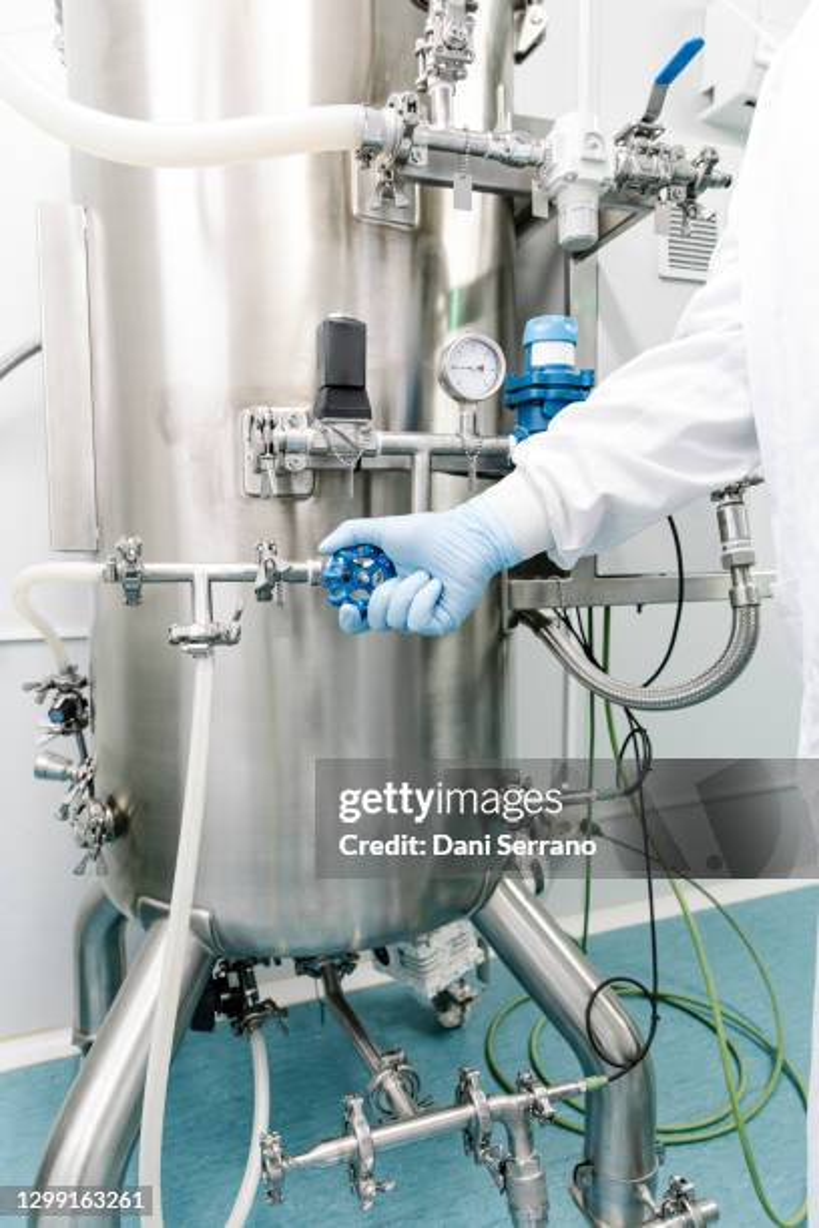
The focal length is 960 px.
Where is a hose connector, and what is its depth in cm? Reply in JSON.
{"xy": [737, 542], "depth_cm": 101.6}
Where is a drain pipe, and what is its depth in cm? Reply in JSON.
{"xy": [181, 901], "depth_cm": 90.6}
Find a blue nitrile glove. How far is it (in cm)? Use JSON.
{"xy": [428, 568], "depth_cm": 93.9}
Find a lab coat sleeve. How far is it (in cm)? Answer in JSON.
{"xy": [639, 436], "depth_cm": 89.6}
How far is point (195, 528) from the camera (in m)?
1.000
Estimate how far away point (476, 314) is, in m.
1.074
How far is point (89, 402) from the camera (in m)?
1.079
